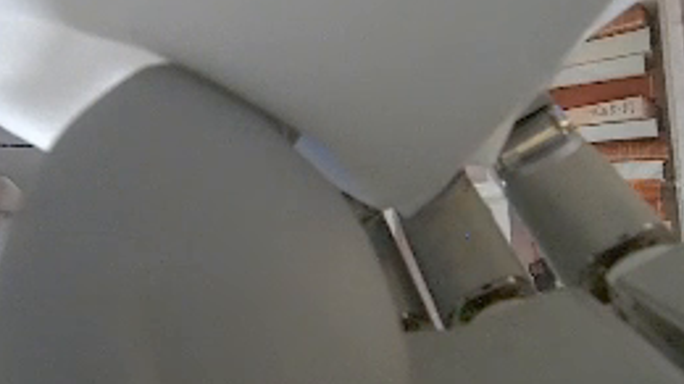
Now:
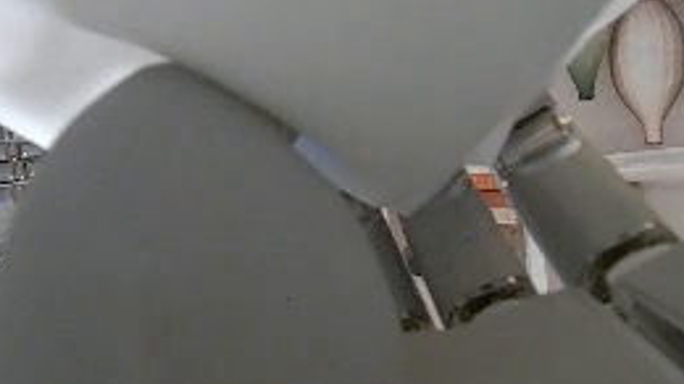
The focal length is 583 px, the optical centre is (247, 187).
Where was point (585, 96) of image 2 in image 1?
out of view
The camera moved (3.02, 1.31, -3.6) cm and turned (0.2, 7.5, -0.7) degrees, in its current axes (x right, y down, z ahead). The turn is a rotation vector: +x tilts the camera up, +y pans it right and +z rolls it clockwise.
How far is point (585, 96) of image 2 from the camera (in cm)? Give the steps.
In image 1: out of view, so can't triangulate
Depth ≈ 57.5 cm
